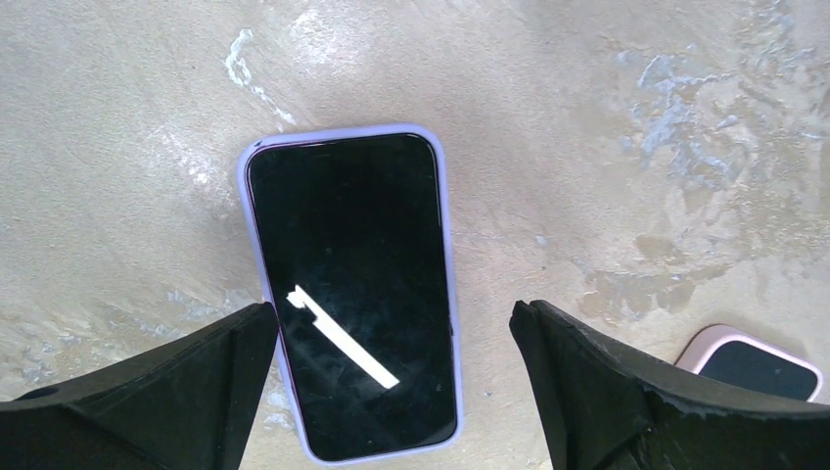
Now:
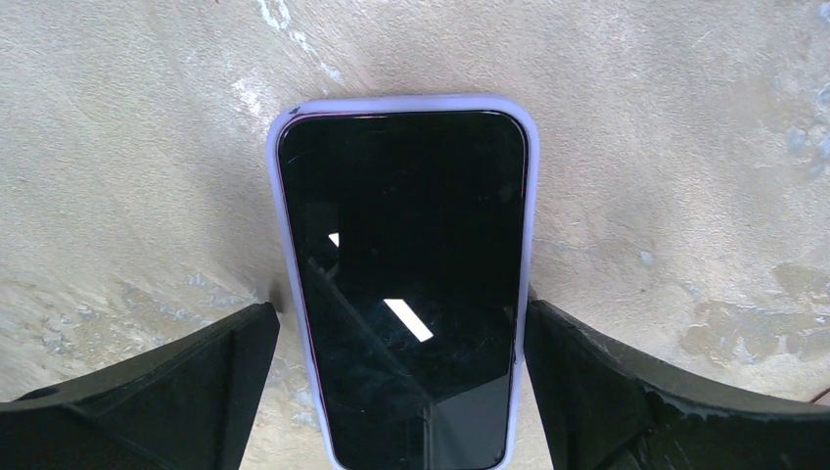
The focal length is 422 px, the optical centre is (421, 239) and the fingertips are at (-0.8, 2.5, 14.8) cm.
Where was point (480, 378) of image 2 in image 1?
[426, 353]
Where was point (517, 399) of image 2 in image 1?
[460, 375]
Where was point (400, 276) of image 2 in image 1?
[351, 271]
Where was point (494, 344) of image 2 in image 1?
[433, 321]
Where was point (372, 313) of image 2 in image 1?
[330, 305]
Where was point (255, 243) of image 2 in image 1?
[227, 257]
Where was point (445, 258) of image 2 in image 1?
[385, 253]
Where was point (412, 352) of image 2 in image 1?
[368, 335]
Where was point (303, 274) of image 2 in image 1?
[271, 277]
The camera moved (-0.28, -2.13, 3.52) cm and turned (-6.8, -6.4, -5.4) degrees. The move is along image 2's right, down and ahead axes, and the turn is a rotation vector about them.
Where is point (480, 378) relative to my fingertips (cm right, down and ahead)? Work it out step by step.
Match in image 1: (426, 353)
Lens distortion: small
Corrected for the turn = (426, 353) rotated by (6.8, 6.4, 5.4) degrees = (464, 303)
Parallax in y = 303 - 378 = -75 px
Pixels from centre = 303 - 239 = 64 px
Depth = (focal length * move down - pixels from centre * move ahead) / parallax = (422 * (-2.13) - 64 * 3.52) / (-75) = (-898.86 - 225.28) / (-75) = -1124.14 / (-75) = 15.0 cm
Right of the camera = (x - centre x) * depth / focal length = (480 - 421) * 15.0 / 422 = 2.1 cm
Down from the camera = (y - centre y) * depth / focal length = (378 - 239) * 15.0 / 422 = 4.9 cm
Offset = (right, down, depth) - fingertips = (2.1, 4.9, 15.0) - (-0.8, 2.5, 14.8) = (2.9, 2.4, 0.2) cm
Would the fingertips close on that exact spot? maybe
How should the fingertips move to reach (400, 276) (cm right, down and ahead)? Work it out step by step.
Match in image 1: (351, 271)
Lens distortion: small
Corrected for the turn = (351, 271) rotated by (6.8, 6.4, 5.4) degrees = (398, 216)
Parallax in y = 216 - 276 = -60 px
Pixels from centre = 216 - 239 = -23 px
Depth = (focal length * move down - pixels from centre * move ahead) / parallax = (422 * (-2.13) - (-23) * 3.52) / (-60) = (-898.86 - (-80.96)) / (-60) = -817.9 / (-60) = 13.6 cm
Right of the camera = (x - centre x) * depth / focal length = (400 - 421) * 13.6 / 422 = -0.7 cm
Down from the camera = (y - centre y) * depth / focal length = (276 - 239) * 13.6 / 422 = 1.2 cm
Offset = (right, down, depth) - fingertips = (-0.7, 1.2, 13.6) - (-0.8, 2.5, 14.8) = (0.1, -1.3, -1.2) cm
Would the fingertips close on that exact spot? maybe
